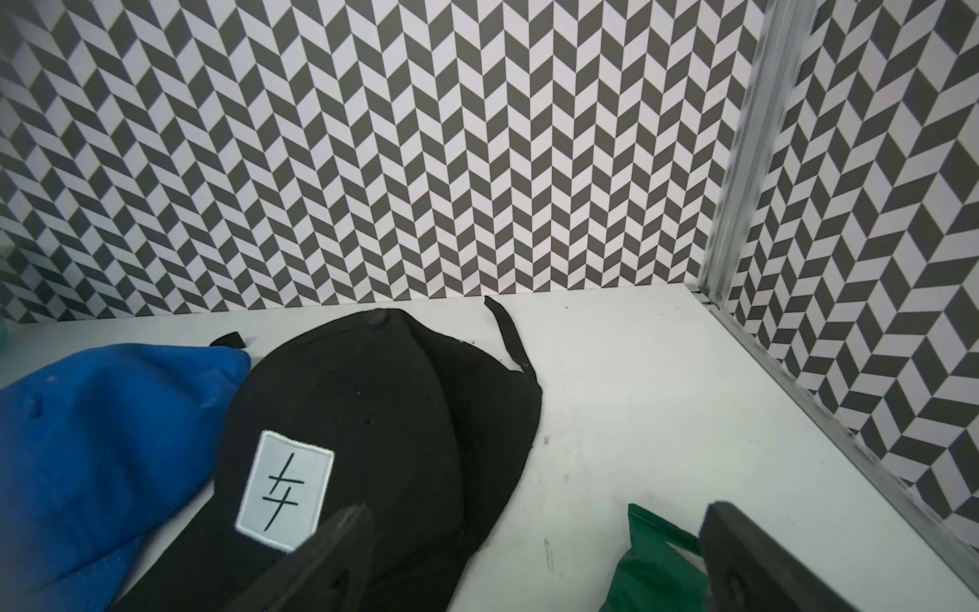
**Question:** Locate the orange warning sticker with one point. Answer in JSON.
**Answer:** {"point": null}

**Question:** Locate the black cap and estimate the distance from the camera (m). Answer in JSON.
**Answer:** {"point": [370, 397], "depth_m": 0.208}

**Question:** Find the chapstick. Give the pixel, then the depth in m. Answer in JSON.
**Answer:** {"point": null, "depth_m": null}

